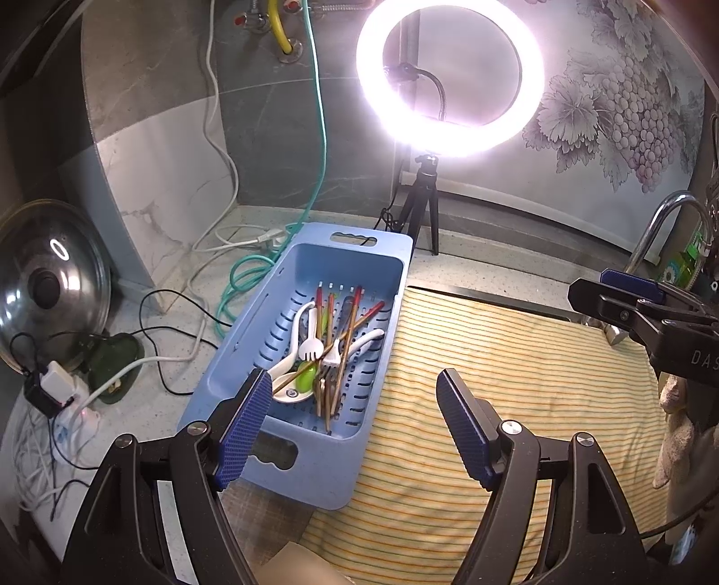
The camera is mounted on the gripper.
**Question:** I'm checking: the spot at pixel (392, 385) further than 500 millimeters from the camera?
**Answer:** no

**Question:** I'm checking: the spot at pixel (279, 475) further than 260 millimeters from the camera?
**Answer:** no

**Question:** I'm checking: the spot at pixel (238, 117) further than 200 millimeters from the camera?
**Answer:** yes

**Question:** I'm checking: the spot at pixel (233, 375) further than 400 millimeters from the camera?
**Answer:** no

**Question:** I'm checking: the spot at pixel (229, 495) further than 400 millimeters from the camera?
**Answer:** no

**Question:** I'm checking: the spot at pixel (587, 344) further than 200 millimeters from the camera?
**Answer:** yes

